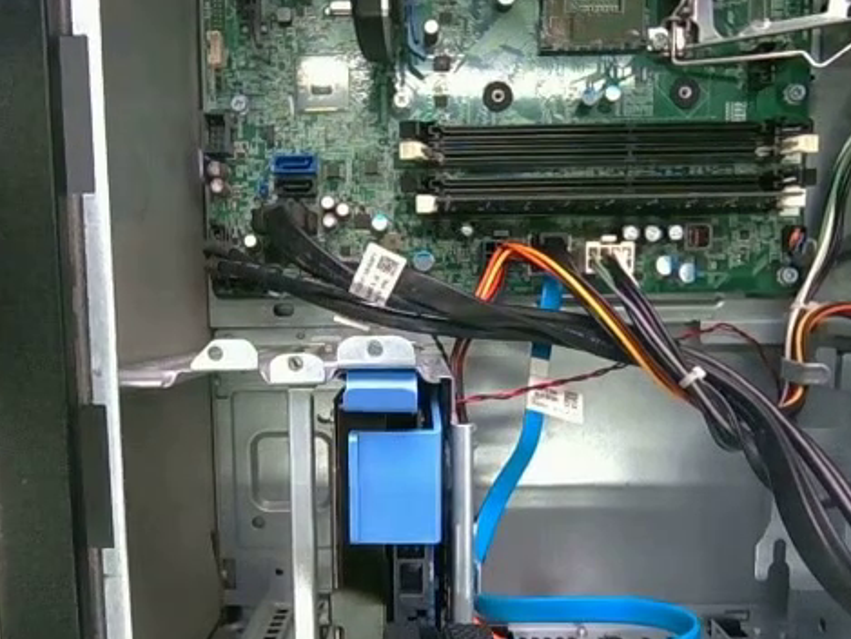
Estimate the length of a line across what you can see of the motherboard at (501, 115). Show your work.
True span ≈ 24.3 cm
Edges: (204, 115), (808, 115)
Span in the image = 808 - 204 = 604 px
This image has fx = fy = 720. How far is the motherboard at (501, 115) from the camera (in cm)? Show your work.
Distance = focal length × true span / span in the image = 720 × 24.3 / 604 = 29.0 cm
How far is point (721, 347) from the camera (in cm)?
30.8
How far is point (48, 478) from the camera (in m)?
0.150
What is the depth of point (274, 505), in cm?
32.3
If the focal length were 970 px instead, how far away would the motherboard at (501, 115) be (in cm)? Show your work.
Distance = focal length × true span / span in the image = 970 × 24.3 / 604 = 39.0 cm
